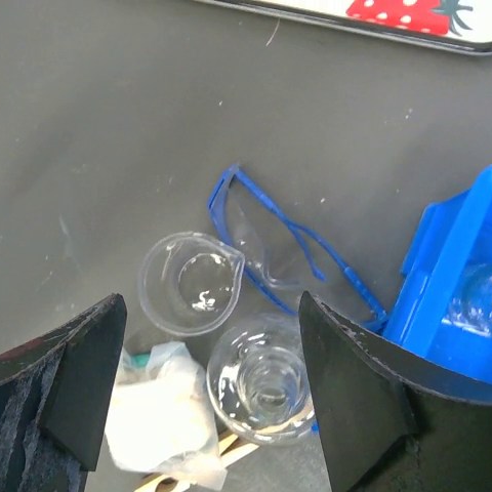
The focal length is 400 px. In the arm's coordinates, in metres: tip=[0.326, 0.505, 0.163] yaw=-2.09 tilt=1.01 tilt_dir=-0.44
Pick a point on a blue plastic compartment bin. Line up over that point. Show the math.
Blue plastic compartment bin: at (454, 249)
Where the gripper would land: (237, 303)
Offset right in the image: about 0.111 m
Offset up in the image: about 0.027 m
Image right, in the arm's axes = (cos(yaw), sin(yaw)) = (cos(-2.09), sin(-2.09)) = (-0.496, -0.868)
Image up, in the arm's axes = (-sin(yaw), cos(yaw)) = (0.868, -0.496)
Move = offset right * image right + offset up * image up = 0.111 * (-0.496, -0.868) + 0.027 * (0.868, -0.496) = (-0.032, -0.110) m
New position = tip + move = (0.326, 0.505) + (-0.032, -0.110) = (0.294, 0.395) m
Distance to move = sqrt((-0.032)^2 + (-0.110)^2) = 0.115 m
Lined up before moving (within 0.02 m)? 0.115 >= 0.02, so no
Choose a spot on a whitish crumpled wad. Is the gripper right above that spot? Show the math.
Whitish crumpled wad: at (156, 410)
Where the gripper would land: (237, 303)
Offset right in the image: about -0.047 m
Offset up in the image: about -0.066 m
Image right, in the arm's axes = (cos(yaw), sin(yaw)) = (cos(-2.09), sin(-2.09)) = (-0.496, -0.868)
Image up, in the arm's axes = (-sin(yaw), cos(yaw)) = (0.868, -0.496)
Move = offset right * image right + offset up * image up = -0.047 * (-0.496, -0.868) + (-0.066) * (0.868, -0.496) = (-0.034, 0.074) m
New position = tip + move = (0.326, 0.505) + (-0.034, 0.074) = (0.292, 0.579) m
Distance to move = sqrt((-0.034)^2 + 0.074^2) = 0.081 m
Lined up (within 0.02 m)? 0.081 >= 0.02, so no
